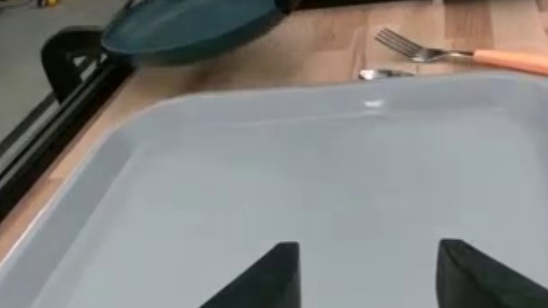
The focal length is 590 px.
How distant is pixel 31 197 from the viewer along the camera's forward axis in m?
0.46

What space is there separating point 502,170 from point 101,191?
0.28 meters

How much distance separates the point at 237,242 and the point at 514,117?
0.22m

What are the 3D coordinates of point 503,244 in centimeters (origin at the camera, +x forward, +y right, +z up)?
(31.6, 12.9, -5.1)

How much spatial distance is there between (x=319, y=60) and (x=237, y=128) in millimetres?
124

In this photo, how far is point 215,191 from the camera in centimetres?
41.1

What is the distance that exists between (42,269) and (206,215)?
105 millimetres

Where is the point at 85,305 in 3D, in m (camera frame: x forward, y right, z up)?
(0.347, -0.109, -0.089)

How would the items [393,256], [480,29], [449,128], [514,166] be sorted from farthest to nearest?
[480,29] → [449,128] → [514,166] → [393,256]

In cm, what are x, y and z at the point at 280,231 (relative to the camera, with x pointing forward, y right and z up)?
(36.4, 0.5, -4.8)

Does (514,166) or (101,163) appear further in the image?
(101,163)

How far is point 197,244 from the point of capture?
1.216 ft

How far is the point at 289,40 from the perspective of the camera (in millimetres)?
596

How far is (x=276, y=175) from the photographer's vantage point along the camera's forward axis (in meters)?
0.41

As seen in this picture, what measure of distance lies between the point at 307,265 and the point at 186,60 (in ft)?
0.76

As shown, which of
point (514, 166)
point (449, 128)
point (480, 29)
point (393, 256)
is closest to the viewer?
point (393, 256)

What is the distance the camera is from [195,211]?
39.9 cm

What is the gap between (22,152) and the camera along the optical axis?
48.1 cm

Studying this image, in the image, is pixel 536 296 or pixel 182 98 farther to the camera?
pixel 182 98

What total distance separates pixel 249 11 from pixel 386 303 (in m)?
0.32

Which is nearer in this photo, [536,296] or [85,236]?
[536,296]

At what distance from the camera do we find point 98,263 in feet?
1.23

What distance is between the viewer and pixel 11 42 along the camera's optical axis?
3174mm
